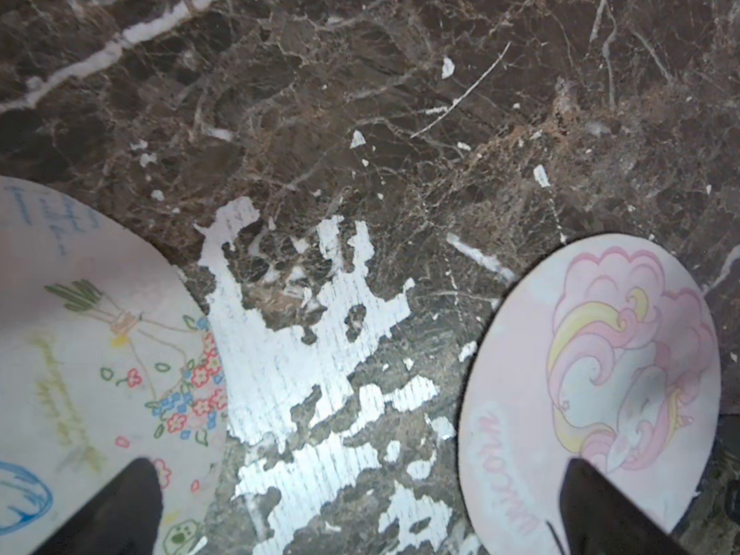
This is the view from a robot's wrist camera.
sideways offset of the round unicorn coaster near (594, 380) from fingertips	right by 12.2 cm
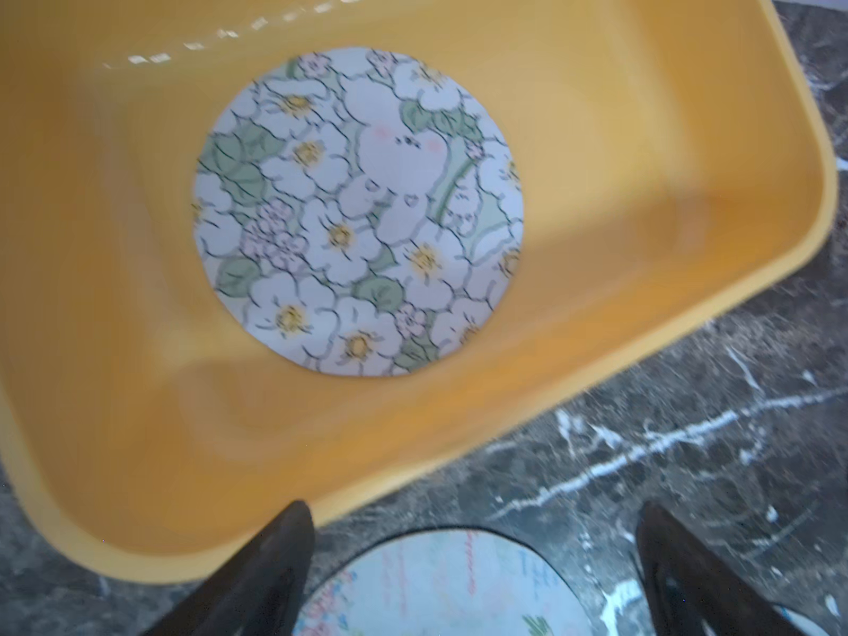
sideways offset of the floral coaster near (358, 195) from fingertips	left by 6.5 cm
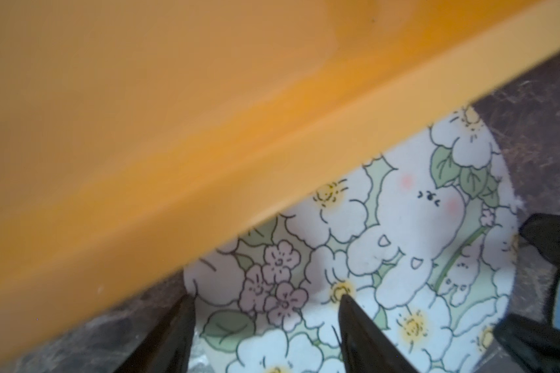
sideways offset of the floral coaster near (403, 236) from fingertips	right by 6.9 cm
